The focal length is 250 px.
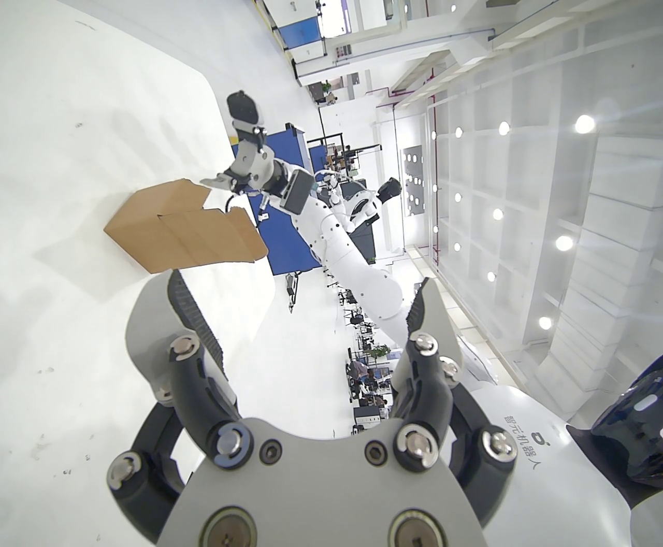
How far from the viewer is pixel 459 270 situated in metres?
6.68

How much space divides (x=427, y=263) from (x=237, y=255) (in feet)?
25.08

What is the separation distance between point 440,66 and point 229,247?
8209 millimetres

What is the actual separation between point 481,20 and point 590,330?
217.78 inches

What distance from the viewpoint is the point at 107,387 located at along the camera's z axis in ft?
0.82

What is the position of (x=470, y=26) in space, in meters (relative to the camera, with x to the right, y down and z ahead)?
(2.662, -4.601, 4.068)

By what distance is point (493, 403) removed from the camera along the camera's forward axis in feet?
1.29

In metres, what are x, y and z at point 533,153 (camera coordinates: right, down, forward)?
(3.502, -2.110, 3.901)

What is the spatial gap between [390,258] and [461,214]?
83.41 inches

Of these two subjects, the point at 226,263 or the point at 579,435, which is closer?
the point at 579,435

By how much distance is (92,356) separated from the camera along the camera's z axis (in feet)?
0.79

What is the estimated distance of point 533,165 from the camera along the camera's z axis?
12.902ft

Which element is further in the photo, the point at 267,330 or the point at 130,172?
the point at 267,330

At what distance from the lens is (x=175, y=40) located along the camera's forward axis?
1690mm

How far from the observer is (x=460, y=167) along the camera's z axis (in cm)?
581.4

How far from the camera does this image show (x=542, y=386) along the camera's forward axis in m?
4.48

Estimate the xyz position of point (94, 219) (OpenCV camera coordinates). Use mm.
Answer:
(-258, -68, 266)

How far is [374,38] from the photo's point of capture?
4807mm

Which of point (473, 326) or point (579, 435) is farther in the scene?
point (473, 326)

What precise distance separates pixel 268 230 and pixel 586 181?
4.75 metres

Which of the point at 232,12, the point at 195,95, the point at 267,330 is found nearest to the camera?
the point at 195,95

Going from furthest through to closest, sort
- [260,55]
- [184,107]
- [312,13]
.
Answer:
[312,13] → [260,55] → [184,107]

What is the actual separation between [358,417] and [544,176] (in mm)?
6496
